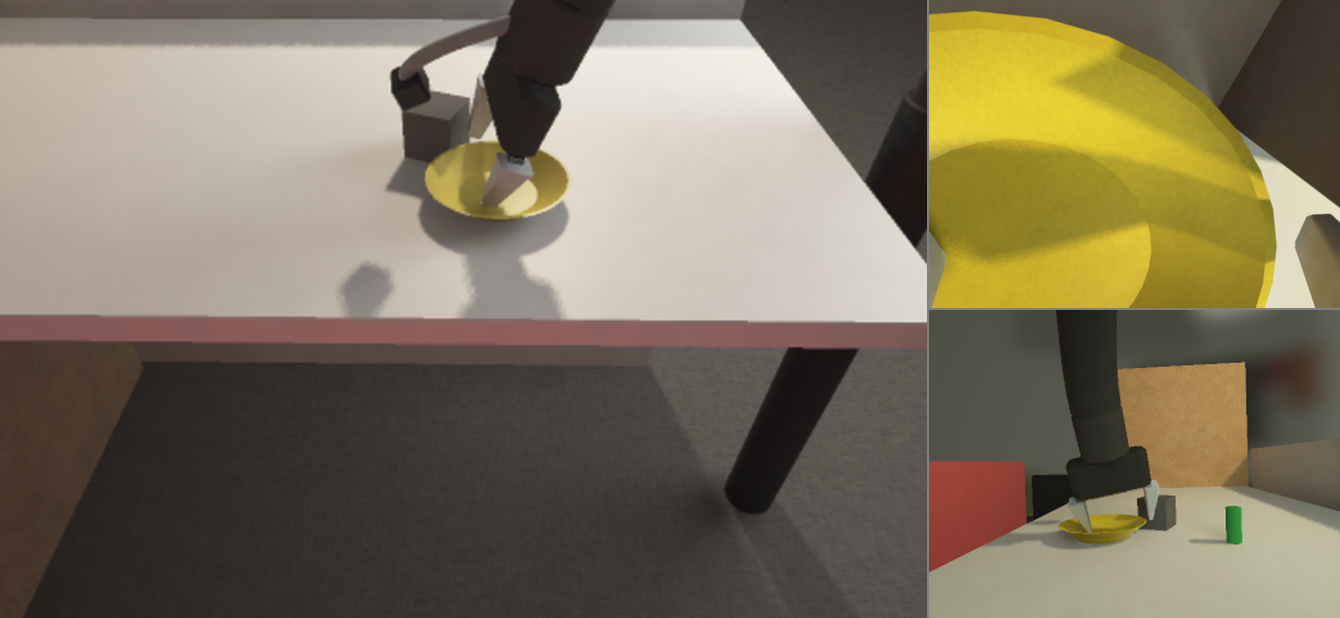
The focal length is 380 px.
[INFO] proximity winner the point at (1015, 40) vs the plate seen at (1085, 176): the point at (1015, 40)
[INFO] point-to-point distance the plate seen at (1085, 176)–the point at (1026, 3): 46 mm
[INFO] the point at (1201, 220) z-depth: 107 mm
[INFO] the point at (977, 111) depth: 88 mm
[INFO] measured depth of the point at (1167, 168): 100 mm
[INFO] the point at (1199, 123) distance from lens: 86 mm
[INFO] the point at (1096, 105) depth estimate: 88 mm
